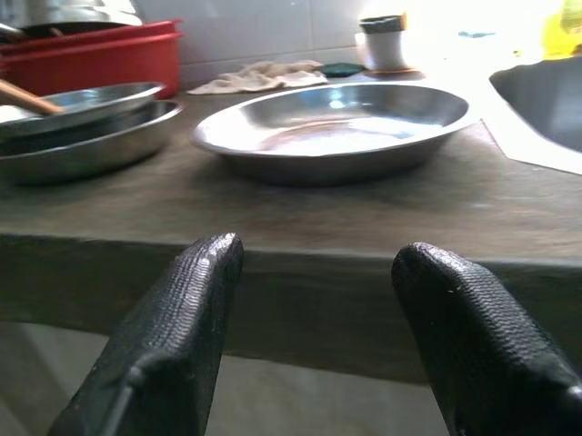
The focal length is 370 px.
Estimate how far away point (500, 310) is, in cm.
6.4
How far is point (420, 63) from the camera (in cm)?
52.3
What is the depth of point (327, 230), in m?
0.165
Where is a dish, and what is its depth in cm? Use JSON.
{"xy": [332, 127], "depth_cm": 30.7}
